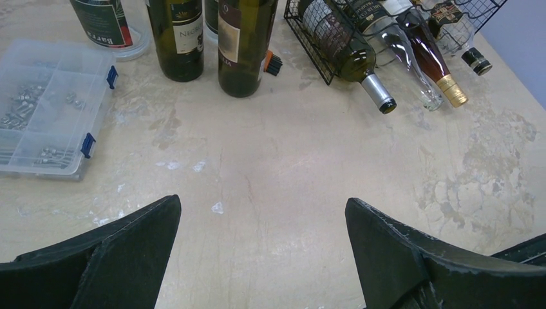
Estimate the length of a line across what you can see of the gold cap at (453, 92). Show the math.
True span ≈ 6.5 cm
Edges: (442, 77), (462, 104)
Span in the image = √((462 - 442)² + (104 - 77)²) = 34 px
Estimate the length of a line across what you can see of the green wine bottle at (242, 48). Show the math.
True span ≈ 7.0 cm
Edges: (218, 48), (267, 48)
Span in the image = 267 - 218 = 49 px
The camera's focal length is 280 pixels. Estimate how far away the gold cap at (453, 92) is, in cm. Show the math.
Depth = focal length · true span / span in the image = 280 · 6.5 / 34 = 53.5 cm
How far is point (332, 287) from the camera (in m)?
0.37
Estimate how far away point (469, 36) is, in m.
0.59
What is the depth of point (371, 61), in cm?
49.0
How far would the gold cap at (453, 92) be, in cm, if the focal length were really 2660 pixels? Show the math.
Depth = focal length · true span / span in the image = 2660 · 6.5 / 34 = 508.5 cm
